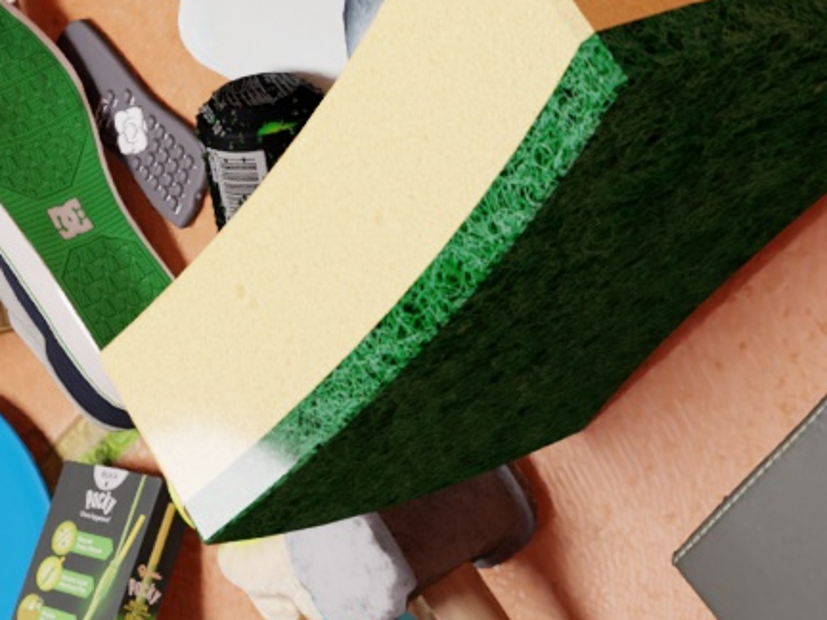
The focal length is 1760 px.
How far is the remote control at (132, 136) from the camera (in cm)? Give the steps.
Edge pixels: (69, 22), (201, 209)
True span across the line of sight ≈ 10.9 cm
Apparent span = √((201 − 69)² + (209 − 22)²) = 229 px
Distance = focal length × true span / apparent span = 1760 × 10.9 / 229 = 83.8 cm
